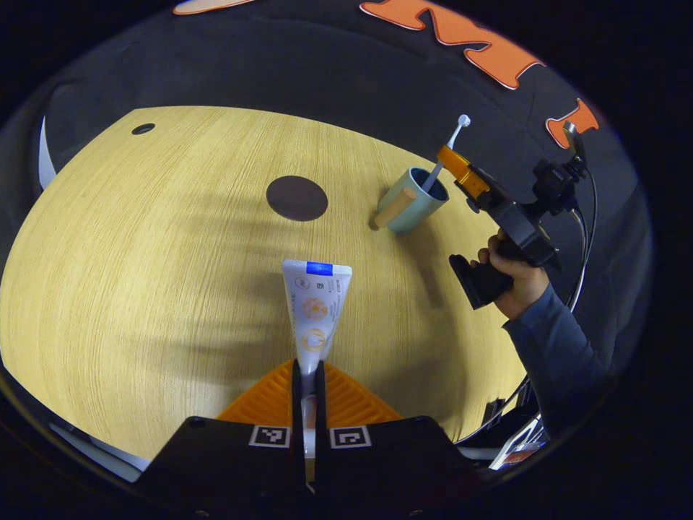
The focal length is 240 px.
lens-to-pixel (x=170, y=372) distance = 6 inches
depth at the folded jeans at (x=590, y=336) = no folded jeans in this image
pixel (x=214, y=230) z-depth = 9 inches
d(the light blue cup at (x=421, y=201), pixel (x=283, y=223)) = 7 inches
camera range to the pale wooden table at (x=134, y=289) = 6 inches
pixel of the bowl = can't see any bowl
